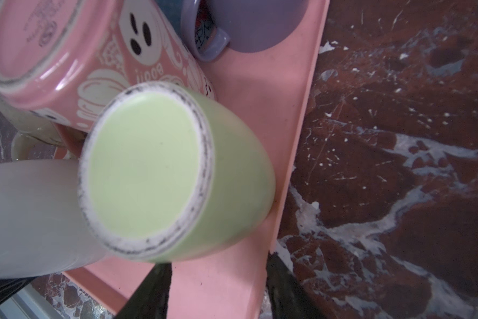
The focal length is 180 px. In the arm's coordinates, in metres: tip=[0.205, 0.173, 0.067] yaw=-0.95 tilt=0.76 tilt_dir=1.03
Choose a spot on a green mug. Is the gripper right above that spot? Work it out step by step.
Green mug: pixel (146, 168)
Going straight down, the gripper lands at: (240, 240)
Gap right in the picture ≈ -0.006 m
Gap up in the picture ≈ 0.039 m
Picture right, in the arm's axes = (cos(yaw), sin(yaw)) = (cos(-0.95), sin(-0.95)) = (0.582, -0.813)
Picture up, in the arm's axes = (-sin(yaw), cos(yaw)) = (0.813, 0.582)
Move = gap right × picture right + gap up × picture up = -0.006 × (0.582, -0.813) + 0.039 × (0.813, 0.582) = (0.028, 0.028) m
Target = tip + move = (0.205, 0.173) + (0.028, 0.028) = (0.233, 0.201) m
Distance to move = √(0.028² + 0.028²) = 0.040 m
Lined up (within 0.02 m)? 0.040 ≥ 0.02, so no
